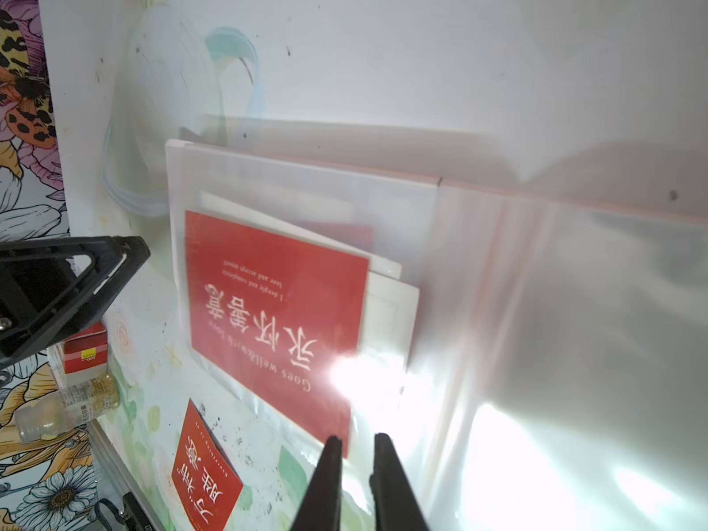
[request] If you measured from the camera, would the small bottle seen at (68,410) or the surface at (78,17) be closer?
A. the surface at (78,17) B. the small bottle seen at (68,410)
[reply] A
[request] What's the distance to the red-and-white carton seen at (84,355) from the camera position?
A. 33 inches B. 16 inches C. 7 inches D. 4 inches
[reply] B
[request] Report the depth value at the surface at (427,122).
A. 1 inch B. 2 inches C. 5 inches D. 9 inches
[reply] C
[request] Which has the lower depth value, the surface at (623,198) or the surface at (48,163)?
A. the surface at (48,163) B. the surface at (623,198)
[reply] B
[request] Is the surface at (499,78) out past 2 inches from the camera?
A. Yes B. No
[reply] A
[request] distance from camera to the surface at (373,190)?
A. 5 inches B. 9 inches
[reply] A
